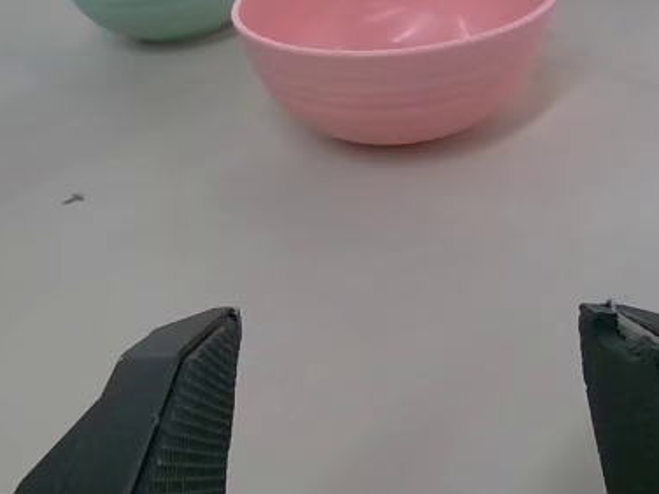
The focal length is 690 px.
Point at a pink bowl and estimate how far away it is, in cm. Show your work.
Pixel: (432, 76)
Edge pixels: (250, 54), (543, 34)
Span in pixels = √((543 - 250)² + (54 - 34)²) = 294 px
Real span ≈ 10.9 cm
Depth = focal length · real span / span in pixels = 690 · 10.9 / 294 = 25.6 cm
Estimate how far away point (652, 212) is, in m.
0.237
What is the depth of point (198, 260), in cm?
24.0
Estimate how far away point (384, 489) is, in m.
0.151
